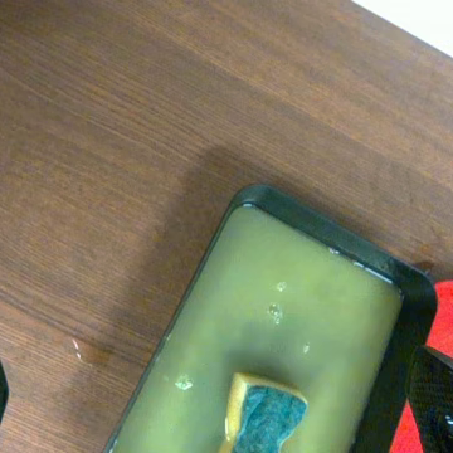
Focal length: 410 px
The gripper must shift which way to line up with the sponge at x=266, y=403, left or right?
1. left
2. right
2. right

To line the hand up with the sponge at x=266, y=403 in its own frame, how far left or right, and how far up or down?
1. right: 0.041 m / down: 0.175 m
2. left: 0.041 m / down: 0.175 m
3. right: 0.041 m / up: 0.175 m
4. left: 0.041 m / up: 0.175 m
1. right: 0.041 m / down: 0.175 m

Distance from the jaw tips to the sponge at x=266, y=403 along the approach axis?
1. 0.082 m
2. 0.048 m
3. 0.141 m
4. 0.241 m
3. 0.141 m

